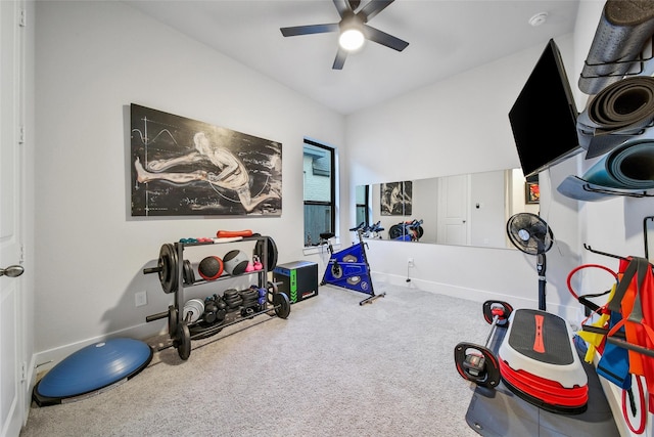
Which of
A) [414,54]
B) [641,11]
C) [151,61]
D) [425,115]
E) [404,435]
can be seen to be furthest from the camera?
[425,115]

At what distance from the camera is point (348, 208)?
4.71 meters

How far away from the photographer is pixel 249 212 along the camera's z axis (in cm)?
315

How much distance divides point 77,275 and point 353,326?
8.20 feet

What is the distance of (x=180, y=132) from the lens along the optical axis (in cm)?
253

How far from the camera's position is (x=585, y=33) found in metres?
2.12

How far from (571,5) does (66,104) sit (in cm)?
457

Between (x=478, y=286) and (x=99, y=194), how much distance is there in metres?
4.30

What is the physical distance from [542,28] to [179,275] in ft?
14.4

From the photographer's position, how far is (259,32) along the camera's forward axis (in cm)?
263

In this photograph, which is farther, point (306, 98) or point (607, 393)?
point (306, 98)

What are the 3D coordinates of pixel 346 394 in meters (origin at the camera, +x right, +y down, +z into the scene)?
(0.13, 1.15, 1.56)

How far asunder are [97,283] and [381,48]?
3774 millimetres

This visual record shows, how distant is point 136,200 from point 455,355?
292 centimetres

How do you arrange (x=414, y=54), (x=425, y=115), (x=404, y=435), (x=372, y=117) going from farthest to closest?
(x=372, y=117)
(x=425, y=115)
(x=414, y=54)
(x=404, y=435)

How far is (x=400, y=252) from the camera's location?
4.00m

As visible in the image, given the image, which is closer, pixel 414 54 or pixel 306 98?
pixel 414 54

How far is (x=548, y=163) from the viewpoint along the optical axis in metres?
1.82

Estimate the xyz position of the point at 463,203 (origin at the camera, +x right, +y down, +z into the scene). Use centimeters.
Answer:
(189, -21, 333)

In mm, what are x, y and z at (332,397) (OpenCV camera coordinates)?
(36, 1147, 1538)

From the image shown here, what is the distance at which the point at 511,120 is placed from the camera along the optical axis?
237cm

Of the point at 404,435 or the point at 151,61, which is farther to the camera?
the point at 151,61

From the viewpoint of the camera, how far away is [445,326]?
8.15ft
